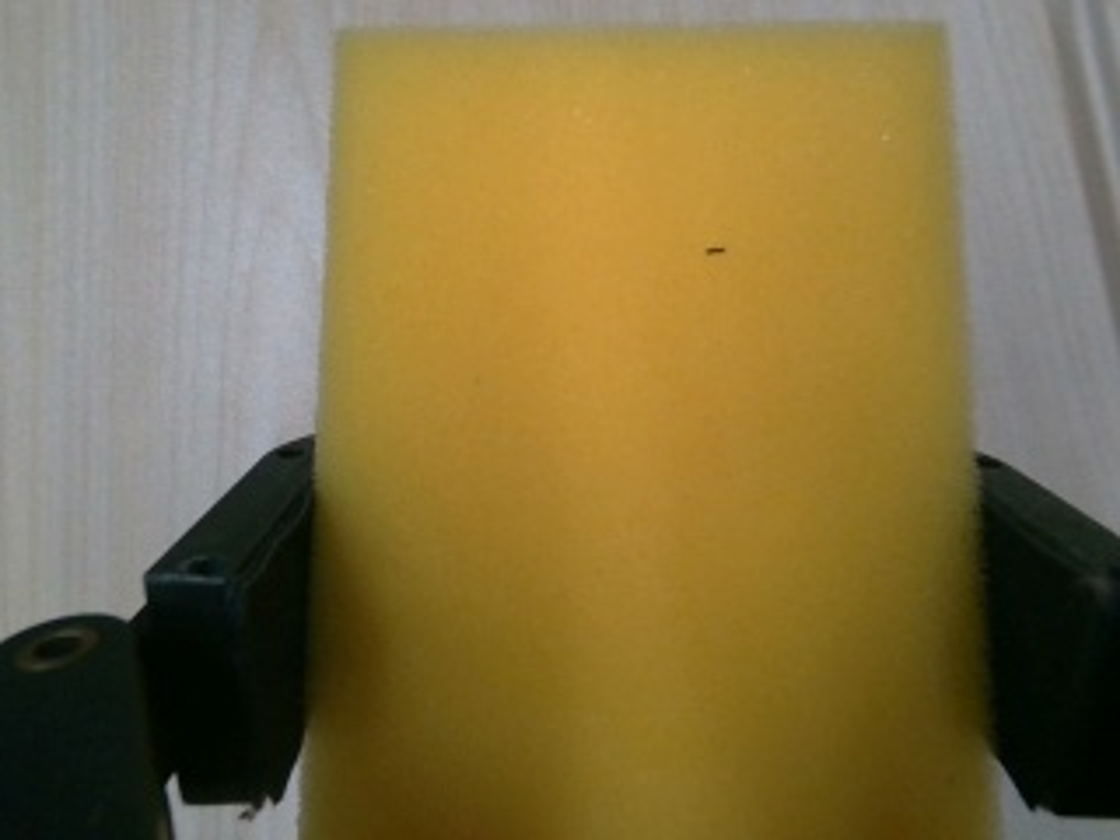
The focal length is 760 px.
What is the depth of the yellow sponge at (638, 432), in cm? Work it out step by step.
Actual size: about 6.1 cm
Edges: (320, 432), (967, 432)
Size in the image = 967 - 320 = 647 px
Distance from the camera = focal length * actual size / size in the image = 760 * 6.1 / 647 = 7.2 cm
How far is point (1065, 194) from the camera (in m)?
0.138
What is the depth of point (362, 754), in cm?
6.9
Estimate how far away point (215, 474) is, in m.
0.141
